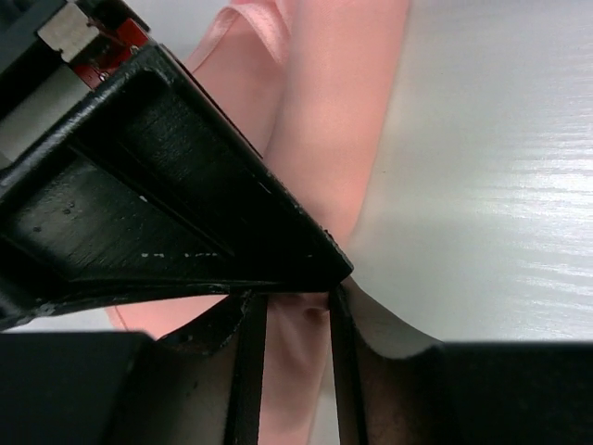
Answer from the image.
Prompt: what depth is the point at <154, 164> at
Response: Close to 8.1 cm.

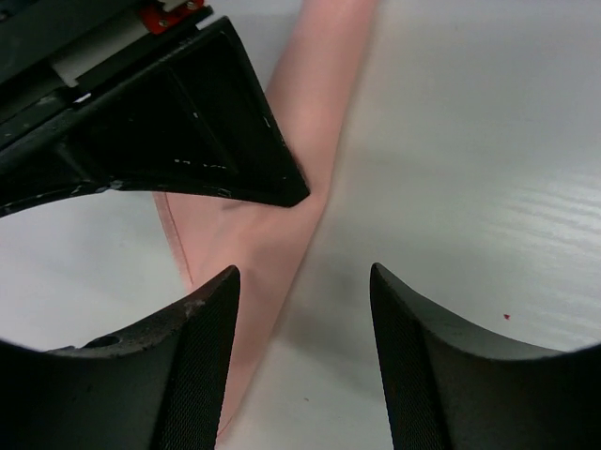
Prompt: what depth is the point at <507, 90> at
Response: Close to 14.7 cm.

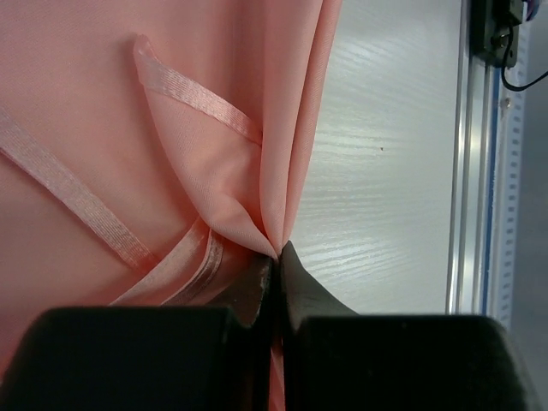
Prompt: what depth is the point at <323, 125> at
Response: Close to 17.2 cm.

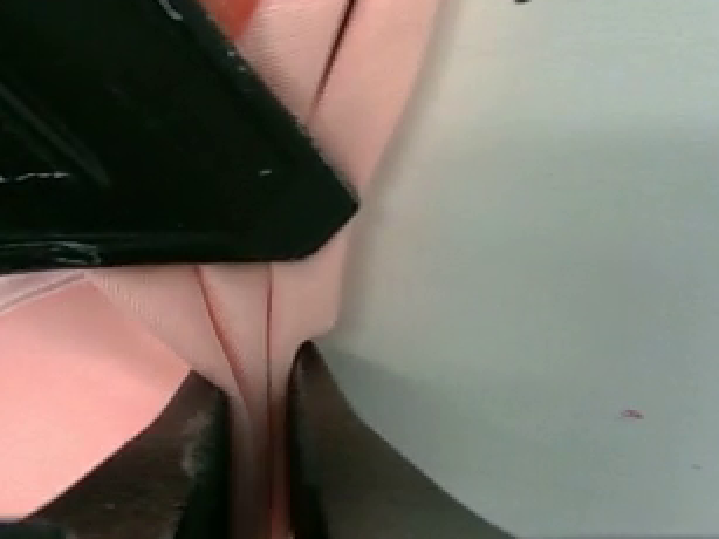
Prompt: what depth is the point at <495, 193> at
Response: Close to 13.2 cm.

